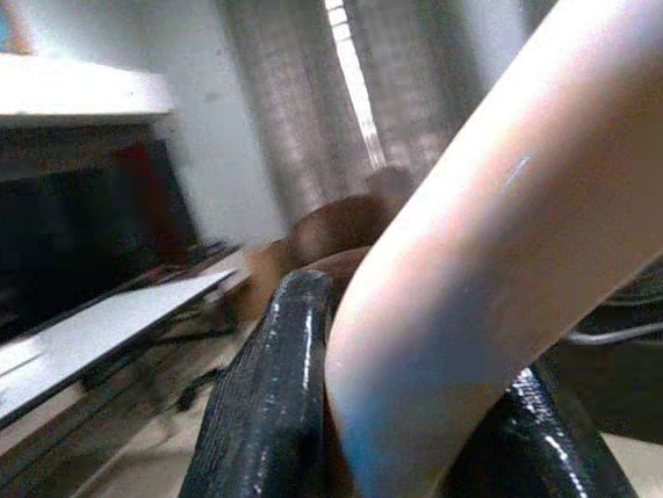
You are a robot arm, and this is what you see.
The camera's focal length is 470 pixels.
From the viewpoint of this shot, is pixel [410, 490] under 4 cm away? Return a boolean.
False

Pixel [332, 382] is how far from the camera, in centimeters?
About 6 cm.

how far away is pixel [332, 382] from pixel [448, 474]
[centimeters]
About 2 cm.

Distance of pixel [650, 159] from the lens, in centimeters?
About 6 cm.

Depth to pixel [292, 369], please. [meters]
About 0.06 m.

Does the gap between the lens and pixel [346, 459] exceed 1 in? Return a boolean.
True

